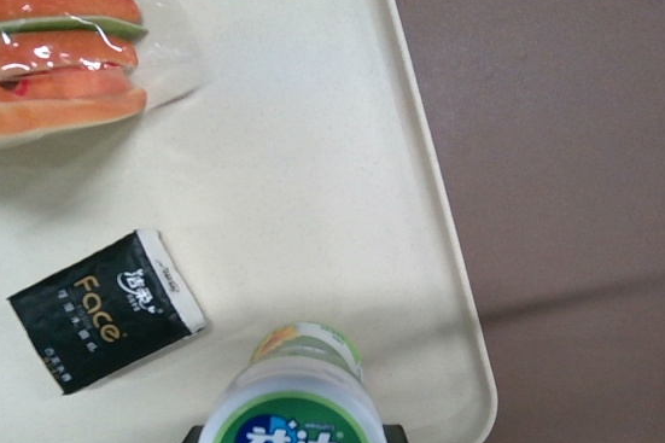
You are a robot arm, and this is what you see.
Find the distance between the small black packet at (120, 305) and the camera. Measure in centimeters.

21.2 centimeters.

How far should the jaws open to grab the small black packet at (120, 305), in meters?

0.052 meters.

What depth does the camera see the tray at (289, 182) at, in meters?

0.224 meters.

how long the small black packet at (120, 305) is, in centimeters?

7.4 centimeters.

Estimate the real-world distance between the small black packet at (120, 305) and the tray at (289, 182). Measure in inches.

3.8 inches.

